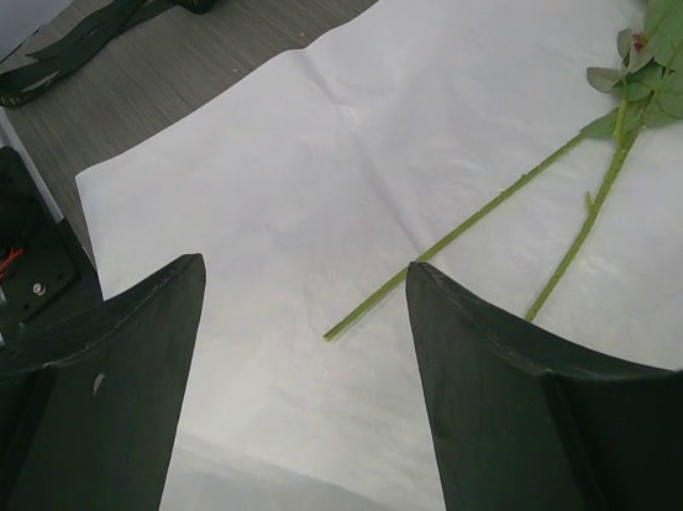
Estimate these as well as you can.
If the gripper's lateral error is its position minus the bouquet at column 653, row 79's, with rightward positive in the camera view, is that error positive or negative? Answer in JSON.
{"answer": "negative"}

Would shifting the gripper slightly rightward, as seen by the camera, bring it nearer to the bouquet at column 653, row 79? Answer in JSON.
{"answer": "yes"}

